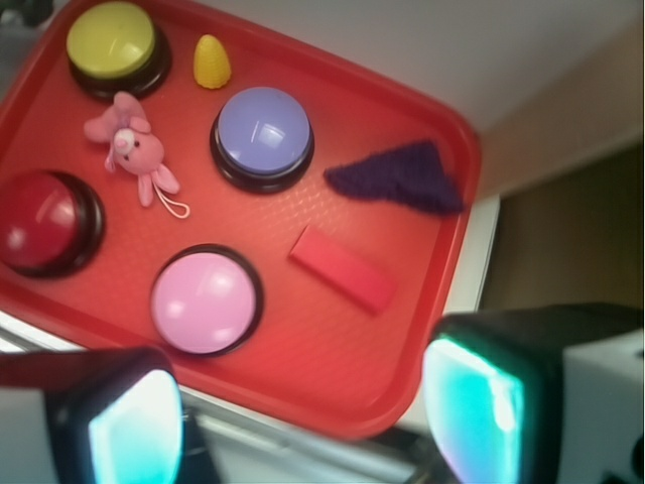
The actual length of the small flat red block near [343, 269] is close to 9 cm.
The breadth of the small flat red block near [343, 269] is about 3 cm.
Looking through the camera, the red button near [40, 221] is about 22 cm away.
